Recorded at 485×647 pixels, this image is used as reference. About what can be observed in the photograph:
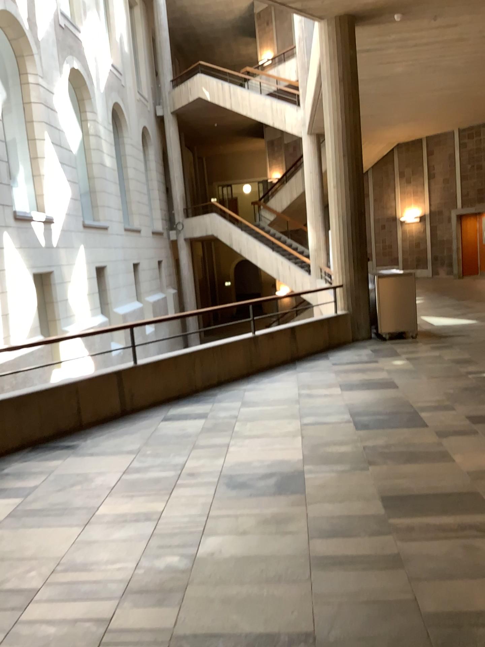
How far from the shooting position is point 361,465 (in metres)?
3.82

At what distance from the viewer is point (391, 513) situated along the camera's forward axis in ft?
10.3

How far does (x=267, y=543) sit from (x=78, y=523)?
1225mm

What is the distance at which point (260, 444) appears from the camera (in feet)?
14.4

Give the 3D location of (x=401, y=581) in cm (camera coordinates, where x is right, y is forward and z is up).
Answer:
(74, 252, -123)

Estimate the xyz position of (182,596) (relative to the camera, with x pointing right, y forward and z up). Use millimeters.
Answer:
(-279, 2541, -1313)

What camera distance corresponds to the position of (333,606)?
2.38 m

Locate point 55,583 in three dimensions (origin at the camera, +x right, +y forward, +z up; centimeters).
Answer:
(-94, 273, -135)

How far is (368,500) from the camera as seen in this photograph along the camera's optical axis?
10.8 ft

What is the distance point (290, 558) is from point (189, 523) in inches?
28.0

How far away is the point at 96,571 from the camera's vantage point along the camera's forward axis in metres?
2.80

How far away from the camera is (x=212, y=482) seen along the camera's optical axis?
12.3ft

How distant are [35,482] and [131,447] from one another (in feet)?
2.77

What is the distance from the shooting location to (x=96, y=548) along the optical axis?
9.92 ft

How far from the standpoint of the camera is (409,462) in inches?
150
